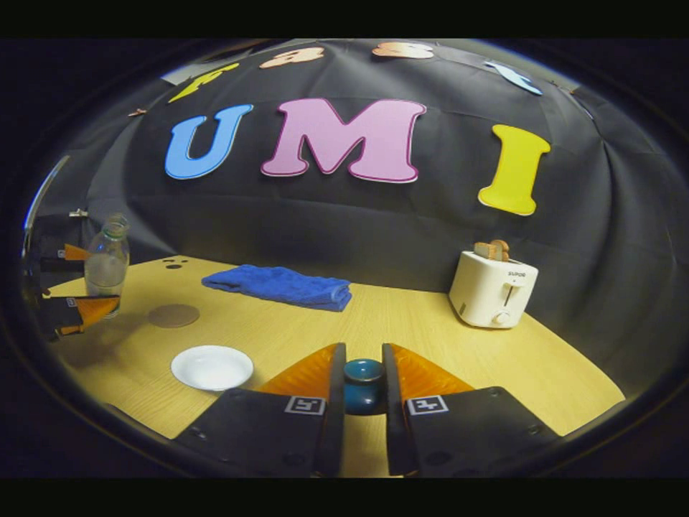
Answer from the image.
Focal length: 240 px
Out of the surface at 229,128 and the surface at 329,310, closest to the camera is the surface at 329,310.
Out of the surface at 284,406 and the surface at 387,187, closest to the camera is the surface at 284,406.
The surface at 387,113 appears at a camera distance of 50.4 cm.
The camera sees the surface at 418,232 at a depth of 57.9 cm.
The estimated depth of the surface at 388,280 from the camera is 64.2 cm.
